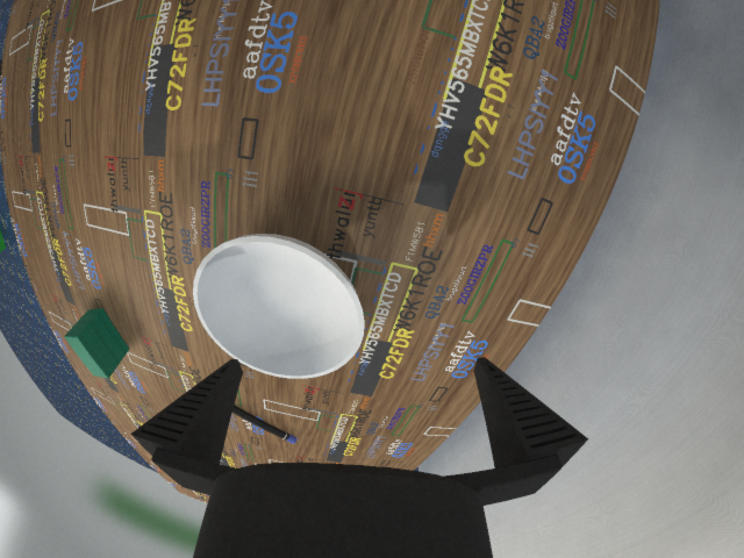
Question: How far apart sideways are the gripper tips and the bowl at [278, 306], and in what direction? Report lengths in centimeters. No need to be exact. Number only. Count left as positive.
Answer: +6

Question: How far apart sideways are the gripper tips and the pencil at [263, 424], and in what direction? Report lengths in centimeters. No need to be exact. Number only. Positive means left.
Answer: +11

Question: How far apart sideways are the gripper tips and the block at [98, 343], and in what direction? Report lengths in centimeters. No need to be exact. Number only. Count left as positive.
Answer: +26

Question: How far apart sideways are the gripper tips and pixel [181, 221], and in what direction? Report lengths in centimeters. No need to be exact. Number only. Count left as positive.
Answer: +12

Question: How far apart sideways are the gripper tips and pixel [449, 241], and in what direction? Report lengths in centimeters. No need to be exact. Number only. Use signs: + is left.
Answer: -5

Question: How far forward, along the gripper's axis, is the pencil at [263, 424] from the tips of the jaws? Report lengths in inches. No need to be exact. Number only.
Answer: 3

